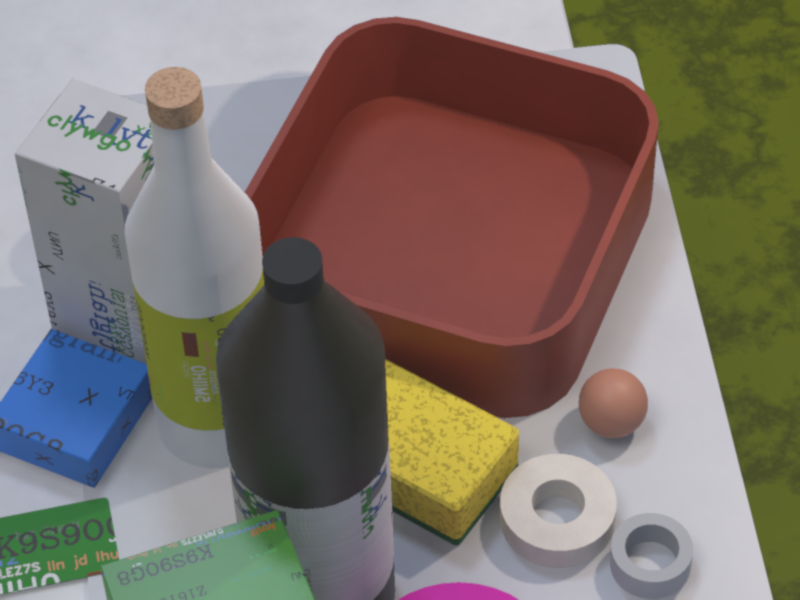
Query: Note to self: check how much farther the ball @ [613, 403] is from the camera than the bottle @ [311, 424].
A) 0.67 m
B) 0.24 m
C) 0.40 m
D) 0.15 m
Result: B
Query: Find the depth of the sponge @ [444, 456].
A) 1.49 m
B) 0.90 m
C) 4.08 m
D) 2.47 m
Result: A
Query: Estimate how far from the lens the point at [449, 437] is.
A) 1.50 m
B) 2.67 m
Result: A
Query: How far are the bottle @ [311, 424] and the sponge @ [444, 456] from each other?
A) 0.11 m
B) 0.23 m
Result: B
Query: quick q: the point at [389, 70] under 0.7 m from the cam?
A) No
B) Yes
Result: A
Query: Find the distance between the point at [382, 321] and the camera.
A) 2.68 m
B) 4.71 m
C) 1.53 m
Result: C
